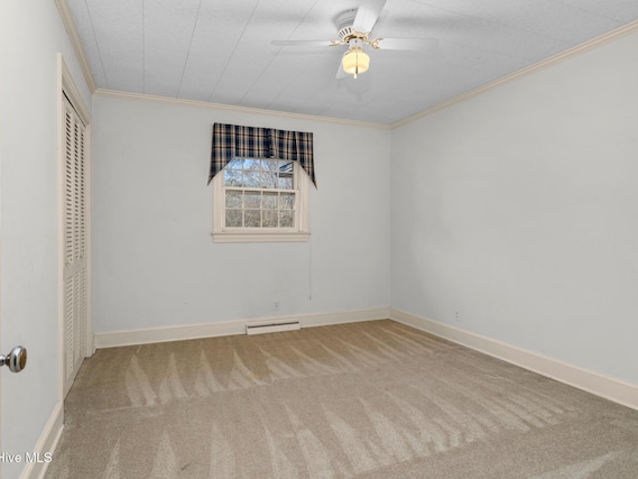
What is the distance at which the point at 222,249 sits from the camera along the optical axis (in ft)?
14.1

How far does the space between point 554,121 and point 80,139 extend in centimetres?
397

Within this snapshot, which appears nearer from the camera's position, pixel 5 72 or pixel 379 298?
pixel 5 72

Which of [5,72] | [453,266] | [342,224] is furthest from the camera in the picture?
[342,224]

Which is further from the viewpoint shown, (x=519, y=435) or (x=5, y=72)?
(x=519, y=435)

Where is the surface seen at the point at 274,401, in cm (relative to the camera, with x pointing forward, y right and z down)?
(270, -32, 116)

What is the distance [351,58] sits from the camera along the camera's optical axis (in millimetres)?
2438

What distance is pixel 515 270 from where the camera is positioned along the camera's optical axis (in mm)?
3477

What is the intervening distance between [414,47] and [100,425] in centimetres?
315

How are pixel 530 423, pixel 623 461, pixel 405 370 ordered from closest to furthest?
1. pixel 623 461
2. pixel 530 423
3. pixel 405 370

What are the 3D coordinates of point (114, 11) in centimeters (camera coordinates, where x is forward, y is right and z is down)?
(242, -132, -147)

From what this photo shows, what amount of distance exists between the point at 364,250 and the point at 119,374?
3.15 m

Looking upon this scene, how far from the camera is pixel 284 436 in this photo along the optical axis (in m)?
2.23

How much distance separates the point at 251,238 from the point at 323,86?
72.7 inches

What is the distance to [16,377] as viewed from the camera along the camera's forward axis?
1.56 meters

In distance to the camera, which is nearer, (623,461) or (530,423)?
(623,461)

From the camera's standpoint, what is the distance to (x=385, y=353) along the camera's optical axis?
3.73 m

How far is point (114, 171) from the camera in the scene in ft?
12.6

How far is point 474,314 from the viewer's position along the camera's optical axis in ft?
12.7

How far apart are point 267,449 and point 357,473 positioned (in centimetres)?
52

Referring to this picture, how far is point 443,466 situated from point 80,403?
2.39 meters

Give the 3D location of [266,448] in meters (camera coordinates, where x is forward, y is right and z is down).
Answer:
(2.12, -0.30, 1.17)

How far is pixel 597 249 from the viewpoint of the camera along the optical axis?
286 cm
